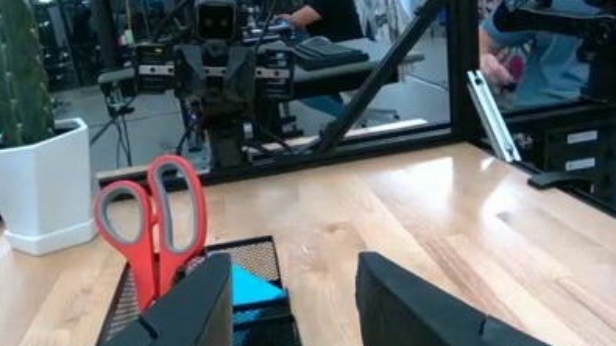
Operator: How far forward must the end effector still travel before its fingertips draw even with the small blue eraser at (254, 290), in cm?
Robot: 25.2
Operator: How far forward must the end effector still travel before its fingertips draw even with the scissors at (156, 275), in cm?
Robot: 19.2
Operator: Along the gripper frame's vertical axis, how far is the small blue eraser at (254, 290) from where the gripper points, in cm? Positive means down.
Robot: 16.3
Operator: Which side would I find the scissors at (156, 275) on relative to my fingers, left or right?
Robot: left
